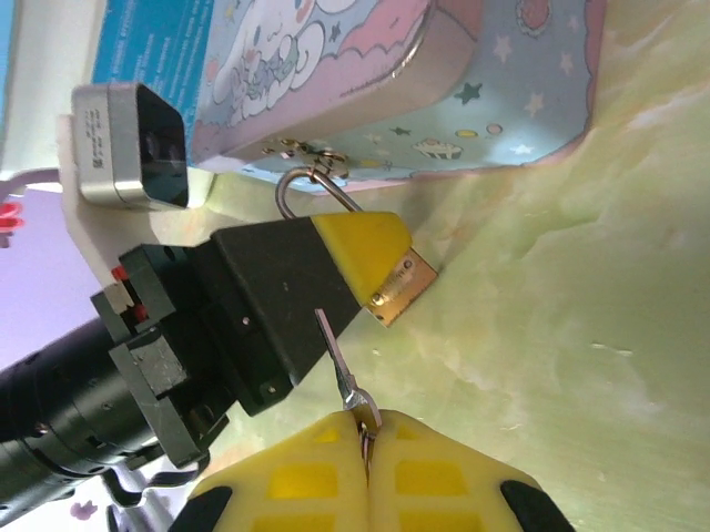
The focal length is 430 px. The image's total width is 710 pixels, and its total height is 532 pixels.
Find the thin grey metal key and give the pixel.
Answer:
(332, 349)

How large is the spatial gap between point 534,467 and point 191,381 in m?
0.109

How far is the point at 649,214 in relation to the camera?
0.384 ft

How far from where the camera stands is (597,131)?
0.432 feet

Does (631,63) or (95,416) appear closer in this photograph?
(631,63)

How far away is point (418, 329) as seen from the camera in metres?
0.180

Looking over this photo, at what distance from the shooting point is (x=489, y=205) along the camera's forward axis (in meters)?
0.160

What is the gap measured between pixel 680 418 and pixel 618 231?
2.01 inches

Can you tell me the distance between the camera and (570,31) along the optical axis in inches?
4.69

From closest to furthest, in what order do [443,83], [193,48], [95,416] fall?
[443,83] < [95,416] < [193,48]

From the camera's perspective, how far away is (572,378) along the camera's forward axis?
12.7 centimetres

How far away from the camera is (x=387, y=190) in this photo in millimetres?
210

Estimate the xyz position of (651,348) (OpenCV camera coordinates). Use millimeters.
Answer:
(77, 21, 112)

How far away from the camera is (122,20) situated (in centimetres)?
31.6

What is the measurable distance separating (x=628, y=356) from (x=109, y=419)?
165 millimetres

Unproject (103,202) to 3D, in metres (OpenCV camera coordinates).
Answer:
(-0.088, -0.022, 0.148)

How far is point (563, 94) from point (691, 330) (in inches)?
2.76
